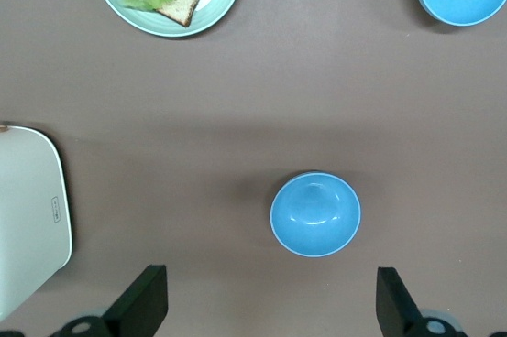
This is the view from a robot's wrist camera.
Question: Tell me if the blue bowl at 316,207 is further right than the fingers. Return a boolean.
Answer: true

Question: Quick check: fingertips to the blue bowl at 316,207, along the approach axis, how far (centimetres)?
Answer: 39.6 centimetres

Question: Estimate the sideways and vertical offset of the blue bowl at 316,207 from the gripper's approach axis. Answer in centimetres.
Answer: right: 4.2 centimetres, down: 7.9 centimetres

